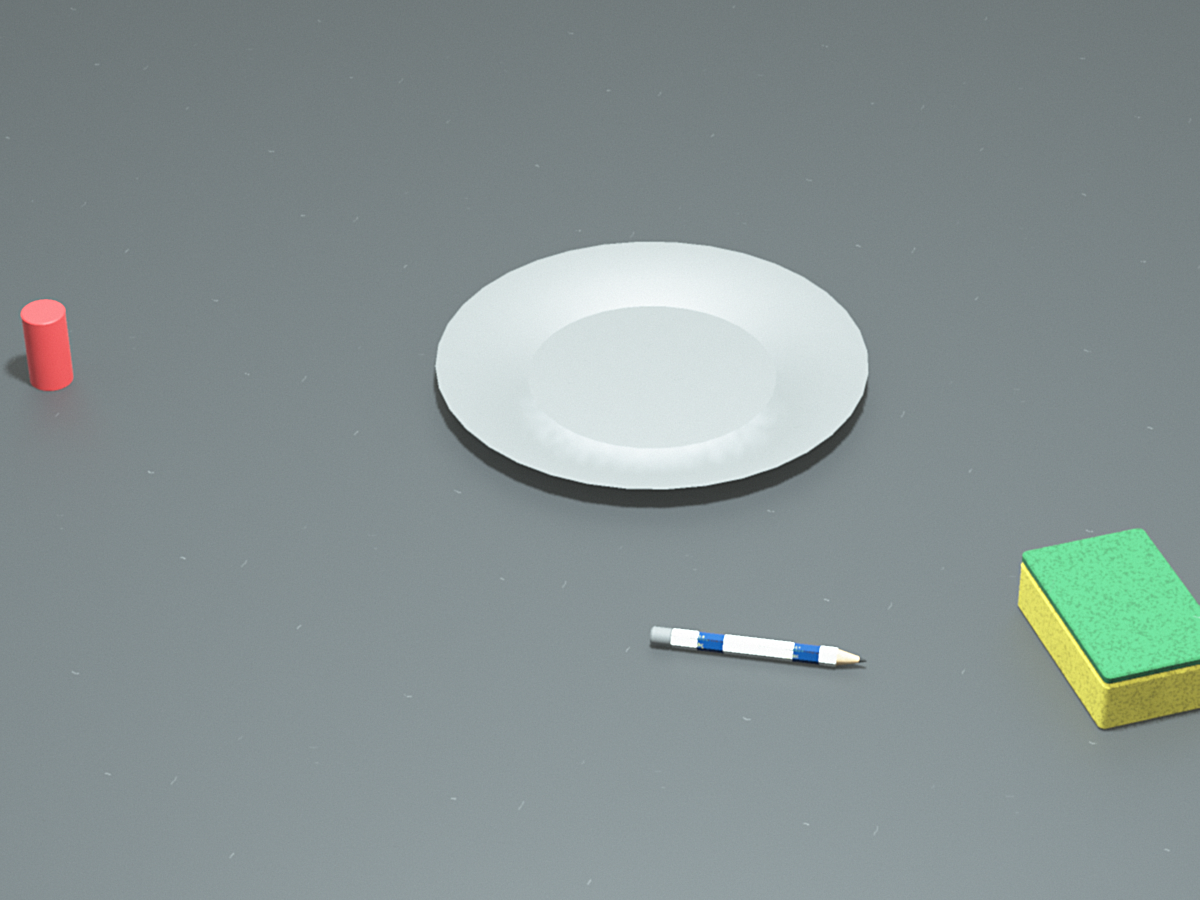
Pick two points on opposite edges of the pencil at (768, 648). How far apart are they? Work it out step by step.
Actual span: about 11.9 cm
Endpoints: (650, 635), (865, 660)
Span in pixels = sqrt((865 - 650)^2 + (660 - 635)^2) = 216 px
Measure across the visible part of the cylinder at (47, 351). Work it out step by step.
Actual span: about 5.6 cm
Endpoints: (41, 300), (53, 390)
Span in pixels = sqrt((53 - 41)^2 + (390 - 300)^2) = 91 px
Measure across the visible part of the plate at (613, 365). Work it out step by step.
Actual span: about 26.3 cm
Endpoints: (436, 365), (867, 365)
Span in pixels = 867 - 436 = 431 px
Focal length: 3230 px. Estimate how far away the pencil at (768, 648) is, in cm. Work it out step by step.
Distance from the camera = focal length * actual span / span in pixels = 3230 * 11.9 / 216 = 177.9 cm
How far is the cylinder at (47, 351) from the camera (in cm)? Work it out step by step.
Distance from the camera = focal length * actual span / span in pixels = 3230 * 5.6 / 91 = 198.8 cm
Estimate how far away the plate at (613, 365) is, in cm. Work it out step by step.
Distance from the camera = focal length * actual span / span in pixels = 3230 * 26.3 / 431 = 197.1 cm
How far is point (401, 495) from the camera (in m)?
1.893
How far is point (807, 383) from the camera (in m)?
1.964
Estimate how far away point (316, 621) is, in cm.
180.0
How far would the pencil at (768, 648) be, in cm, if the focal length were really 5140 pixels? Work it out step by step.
Distance from the camera = focal length * actual span / span in pixels = 5140 * 11.9 / 216 = 283.2 cm
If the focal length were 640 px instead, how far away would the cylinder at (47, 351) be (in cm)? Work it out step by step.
Distance from the camera = focal length * actual span / span in pixels = 640 * 5.6 / 91 = 39.4 cm
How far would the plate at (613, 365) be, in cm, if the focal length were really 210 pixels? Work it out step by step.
Distance from the camera = focal length * actual span / span in pixels = 210 * 26.3 / 431 = 12.8 cm
